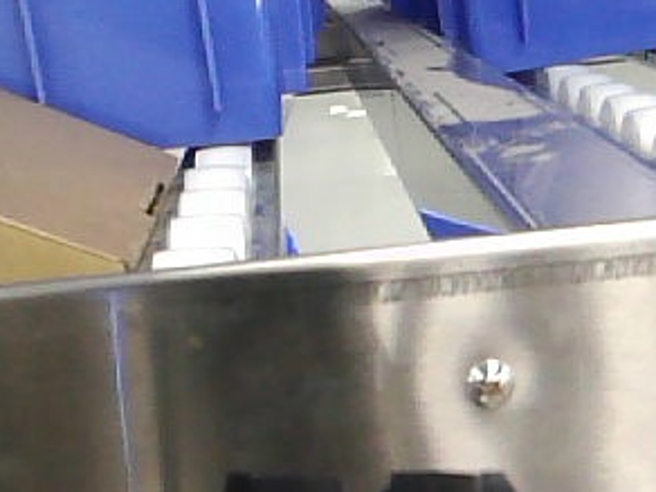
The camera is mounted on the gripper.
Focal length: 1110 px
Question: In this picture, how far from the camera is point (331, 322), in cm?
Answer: 19.6 centimetres

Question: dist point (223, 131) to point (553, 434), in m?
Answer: 0.258 metres

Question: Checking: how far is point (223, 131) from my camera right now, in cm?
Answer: 43.4 centimetres

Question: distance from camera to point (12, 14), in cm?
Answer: 40.9 centimetres

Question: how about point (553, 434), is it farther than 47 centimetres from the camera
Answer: No

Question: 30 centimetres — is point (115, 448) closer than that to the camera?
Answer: Yes

